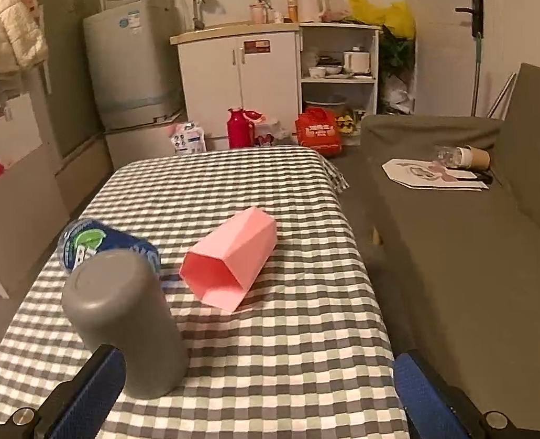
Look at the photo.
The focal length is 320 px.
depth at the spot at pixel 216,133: 200.2cm
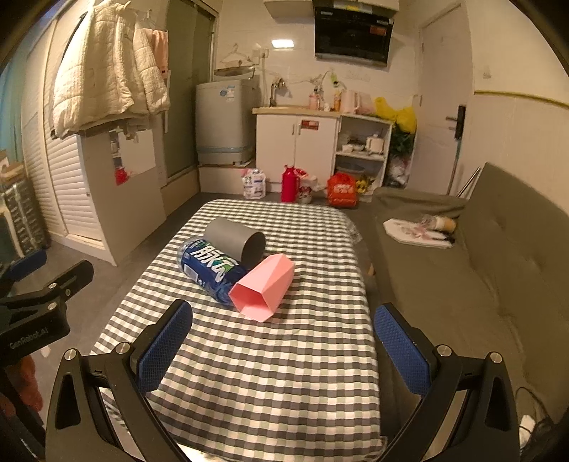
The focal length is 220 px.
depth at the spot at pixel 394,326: 8.3cm
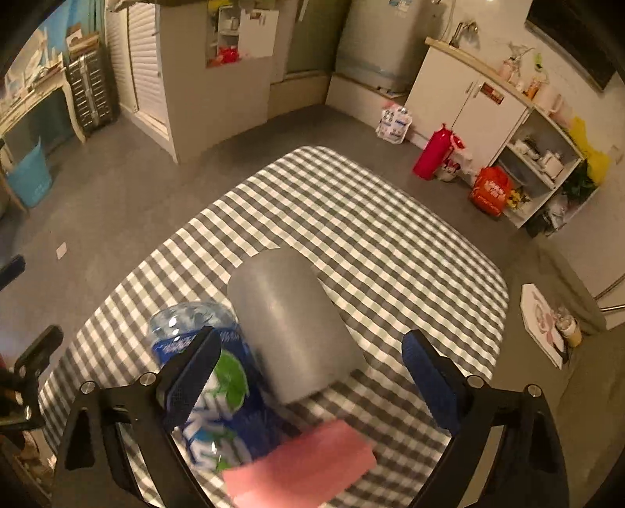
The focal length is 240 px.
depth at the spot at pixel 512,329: 88.0cm
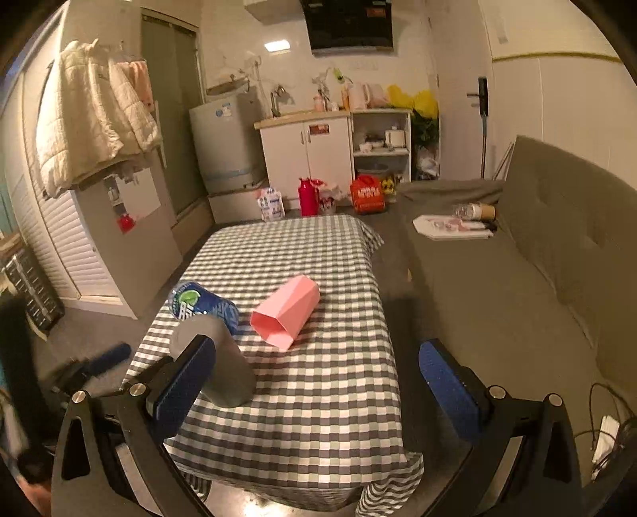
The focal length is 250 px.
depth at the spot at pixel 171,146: 145.3cm
